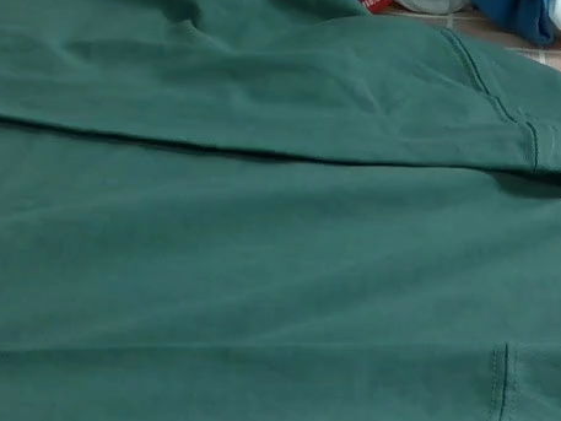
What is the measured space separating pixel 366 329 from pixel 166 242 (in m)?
0.09

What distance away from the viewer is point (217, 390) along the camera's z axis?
0.35 metres

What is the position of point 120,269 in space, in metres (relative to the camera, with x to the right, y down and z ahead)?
(-0.056, 0.021, 0.415)

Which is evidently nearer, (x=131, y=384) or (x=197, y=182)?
(x=131, y=384)

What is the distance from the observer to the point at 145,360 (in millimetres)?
370

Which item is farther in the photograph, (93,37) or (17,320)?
(93,37)

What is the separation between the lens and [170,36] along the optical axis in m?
0.58

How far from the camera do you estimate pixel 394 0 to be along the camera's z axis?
0.62m

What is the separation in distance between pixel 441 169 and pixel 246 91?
115 millimetres

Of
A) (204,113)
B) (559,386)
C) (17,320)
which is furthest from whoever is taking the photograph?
(204,113)

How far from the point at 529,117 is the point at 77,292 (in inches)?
8.61

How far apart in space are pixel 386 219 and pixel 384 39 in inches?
5.42

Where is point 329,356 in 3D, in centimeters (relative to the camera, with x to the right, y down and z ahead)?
(1.6, 4.8, 36.5)

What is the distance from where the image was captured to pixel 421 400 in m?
0.35

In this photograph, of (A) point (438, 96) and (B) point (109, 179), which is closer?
(B) point (109, 179)

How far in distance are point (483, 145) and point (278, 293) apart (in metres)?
0.13

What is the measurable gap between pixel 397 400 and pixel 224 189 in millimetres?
138

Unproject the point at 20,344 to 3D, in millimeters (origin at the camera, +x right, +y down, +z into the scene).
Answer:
(-82, 43, 382)

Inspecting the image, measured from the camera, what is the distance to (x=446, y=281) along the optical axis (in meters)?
0.40

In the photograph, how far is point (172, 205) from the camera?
446 mm

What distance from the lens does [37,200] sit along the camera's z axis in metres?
0.46

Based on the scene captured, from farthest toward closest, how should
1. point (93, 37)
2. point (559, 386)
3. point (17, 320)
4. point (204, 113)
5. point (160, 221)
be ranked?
point (93, 37) → point (204, 113) → point (160, 221) → point (17, 320) → point (559, 386)

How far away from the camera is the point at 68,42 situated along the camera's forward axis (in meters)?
0.57
